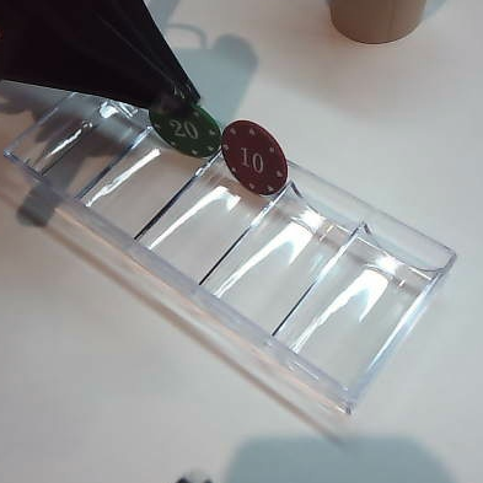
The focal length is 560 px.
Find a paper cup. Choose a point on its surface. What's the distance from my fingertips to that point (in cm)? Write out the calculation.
Where the fingertips would meet: pixel (194, 481), depth: about 9.6 cm
Paper cup: pixel (380, 3), depth: about 28.9 cm
Forward = object depth - fingertip depth = 28.9 - 9.6 = 19.3 cm
Right of the fingertips: about 7.8 cm
Down from the fingertips: about -17.2 cm
Total distance = sqrt(forward^2 + right^2 + down^2) = sqrt(19.3^2 + 7.8^2 + (-17.2)^2) = 27.0 cm
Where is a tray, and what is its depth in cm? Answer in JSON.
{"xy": [387, 328], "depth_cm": 23.8}
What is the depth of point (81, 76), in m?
0.244
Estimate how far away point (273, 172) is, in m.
0.256
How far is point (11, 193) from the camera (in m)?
0.297
